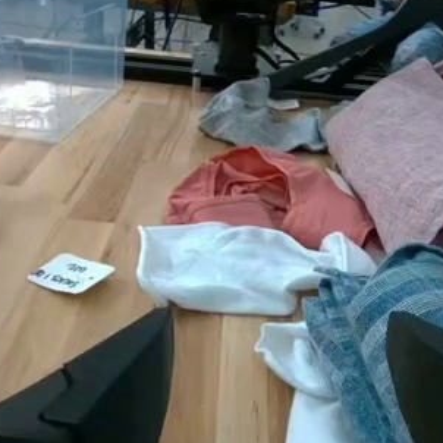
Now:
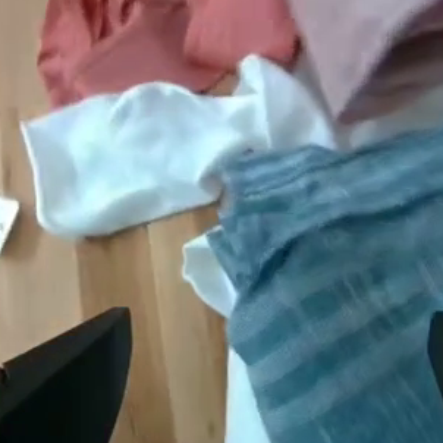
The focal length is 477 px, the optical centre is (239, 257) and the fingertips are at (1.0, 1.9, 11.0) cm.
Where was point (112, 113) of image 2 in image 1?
[221, 234]
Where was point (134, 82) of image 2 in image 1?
[244, 224]
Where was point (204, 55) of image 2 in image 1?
[297, 229]
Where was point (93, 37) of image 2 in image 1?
[218, 197]
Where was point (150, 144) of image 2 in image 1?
[248, 259]
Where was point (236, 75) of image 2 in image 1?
[320, 245]
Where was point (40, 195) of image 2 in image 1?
[142, 263]
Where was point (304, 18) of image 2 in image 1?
[382, 212]
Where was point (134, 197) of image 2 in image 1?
[220, 289]
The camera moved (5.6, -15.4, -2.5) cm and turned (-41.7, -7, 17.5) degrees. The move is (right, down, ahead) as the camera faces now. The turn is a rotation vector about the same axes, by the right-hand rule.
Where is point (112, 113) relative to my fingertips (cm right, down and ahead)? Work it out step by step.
Match in image 1: (221, 234)
Lens distortion: small
With the camera's turn undone = (221, 234) rotated by (41.7, 7, -17.5) degrees = (208, -204)
Disparity in y = -204 - 113 = -317 px
Pixels from centre = -204 - 257 = -461 px
Depth = (focal length · move down - pixels from centre · move ahead) / disparity = (477 · (-15.4) - (-461) · (-2.5)) / (-317) = (-7345.8 - 1152.5) / (-317) = -8498.3 / (-317) = 26.8 cm
Right of the camera = (x - centre x) · depth / focal length = (112 - 239) · 26.8 / 477 = -7.1 cm
Down from the camera = (y - centre y) · depth / focal length = (113 - 257) · 26.8 / 477 = -8.1 cm
From the fingertips = (right, down, depth) - fingertips = (-7.1, -8.1, 26.8) - (1.0, 1.9, 11.0) = (-8.1, -10.0, 15.8) cm
Is that point where the fingertips would close? no
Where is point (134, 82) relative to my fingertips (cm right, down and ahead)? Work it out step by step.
Match in image 1: (244, 224)
Lens distortion: small
With the camera's turn undone = (244, 224) rotated by (41.7, 7, -17.5) degrees = (234, -238)
Disparity in y = -238 - 82 = -320 px
Pixels from centre = -238 - 257 = -495 px
Depth = (focal length · move down - pixels from centre · move ahead) / disparity = (477 · (-15.4) - (-495) · (-2.5)) / (-320) = (-7345.8 - 1237.5) / (-320) = -8583.3 / (-320) = 26.8 cm
Right of the camera = (x - centre x) · depth / focal length = (134 - 239) · 26.8 / 477 = -5.9 cm
Down from the camera = (y - centre y) · depth / focal length = (82 - 257) · 26.8 / 477 = -9.8 cm
From the fingertips = (right, down, depth) - fingertips = (-5.9, -9.8, 26.8) - (1.0, 1.9, 11.0) = (-6.9, -11.7, 15.8) cm
Is that point where the fingertips would close? no
